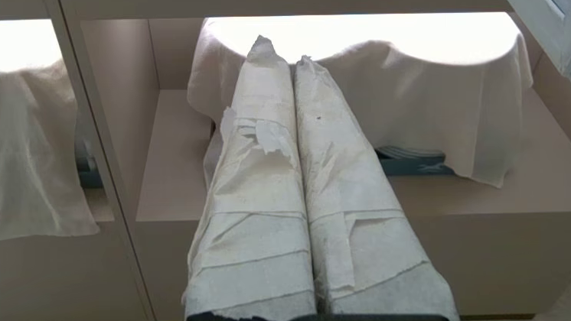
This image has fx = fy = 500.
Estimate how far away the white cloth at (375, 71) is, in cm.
81.1
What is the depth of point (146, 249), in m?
0.883
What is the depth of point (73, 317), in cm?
105.0
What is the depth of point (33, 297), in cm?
99.1
